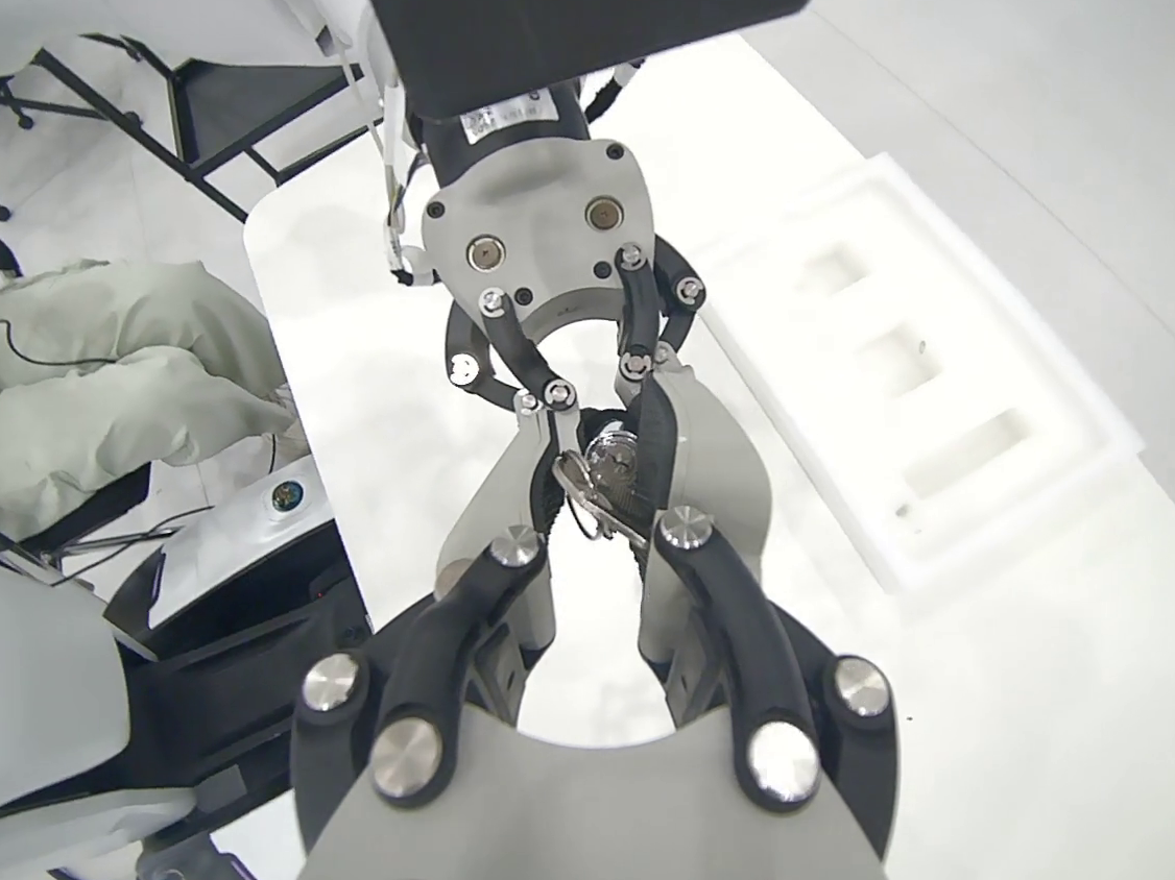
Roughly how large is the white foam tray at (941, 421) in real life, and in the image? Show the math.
Actual size ≈ 30.7 cm
Opposite edges: (794, 203), (1026, 534)
Size in the image = √((1026 − 794)² + (534 − 203)²) = 404 px
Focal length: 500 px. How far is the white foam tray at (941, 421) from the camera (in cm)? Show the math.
Distance from the camera = focal length × actual size ÷ size in the image = 500 × 30.7 ÷ 404 = 38.0 cm
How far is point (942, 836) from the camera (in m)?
0.315
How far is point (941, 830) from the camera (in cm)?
31.6
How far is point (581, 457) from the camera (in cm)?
15.2
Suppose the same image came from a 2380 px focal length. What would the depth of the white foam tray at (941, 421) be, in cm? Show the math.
Distance from the camera = focal length × actual size ÷ size in the image = 2380 × 30.7 ÷ 404 = 180.9 cm
